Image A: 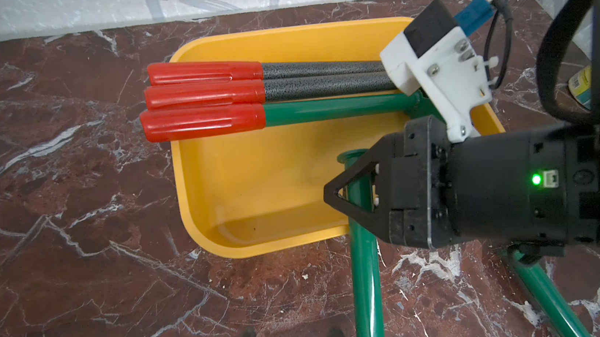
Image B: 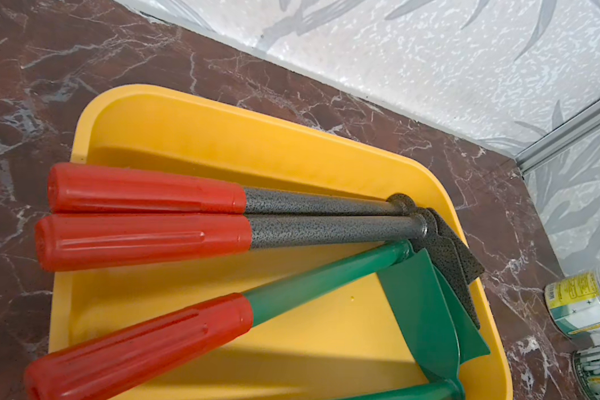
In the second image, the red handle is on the left.
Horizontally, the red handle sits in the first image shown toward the left.
